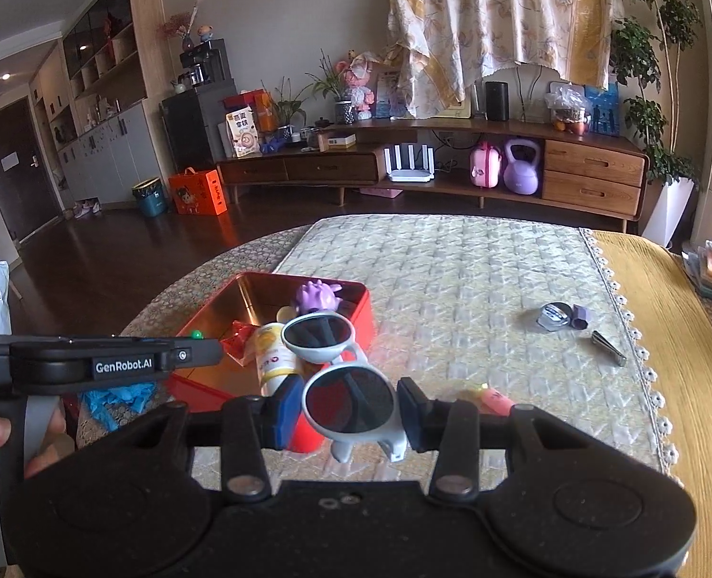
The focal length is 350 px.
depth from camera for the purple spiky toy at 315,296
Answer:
36.3 cm.
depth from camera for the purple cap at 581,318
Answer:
36.0 cm.
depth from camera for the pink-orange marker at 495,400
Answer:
29.7 cm.
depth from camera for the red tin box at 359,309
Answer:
35.9 cm.
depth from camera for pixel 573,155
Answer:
128.1 cm.
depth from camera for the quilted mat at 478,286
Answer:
46.4 cm.
